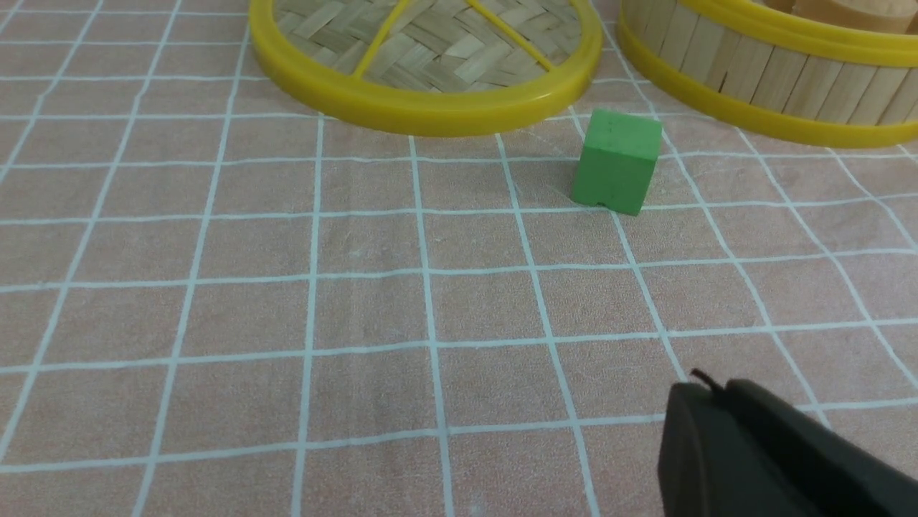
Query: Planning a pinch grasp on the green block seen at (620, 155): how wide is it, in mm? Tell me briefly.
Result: Side to side, the width of the green block seen at (620, 155) is about 34 millimeters.
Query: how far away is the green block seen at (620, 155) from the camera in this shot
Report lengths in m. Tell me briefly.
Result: The green block seen at (620, 155) has a depth from the camera of 0.303 meters.
